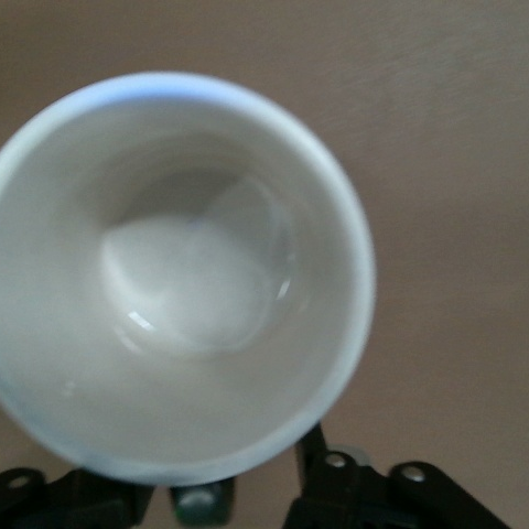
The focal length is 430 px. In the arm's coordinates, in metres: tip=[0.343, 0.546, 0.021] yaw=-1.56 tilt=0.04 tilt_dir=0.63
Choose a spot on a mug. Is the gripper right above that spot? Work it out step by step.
Mug: at (168, 277)
Spot straight below the gripper: (229, 421)
Gap right in the picture ~ -0.024 m
Gap up in the picture ~ 0.055 m
Picture right, in the arm's axes = (cos(yaw), sin(yaw)) = (cos(-1.56), sin(-1.56)) = (0.011, -1.000)
Picture up, in the arm's axes = (-sin(yaw), cos(yaw)) = (1.000, 0.011)
Move = gap right * picture right + gap up * picture up = -0.024 * (0.011, -1.000) + 0.055 * (1.000, 0.011) = (0.055, 0.025) m
Goal = tip + move = (0.343, 0.546) + (0.055, 0.025) = (0.398, 0.571) m
Distance to move = sqrt(0.055**2 + 0.025**2) = 0.060 m
Lined up (within 0.02 m)? 0.060 >= 0.02, so no
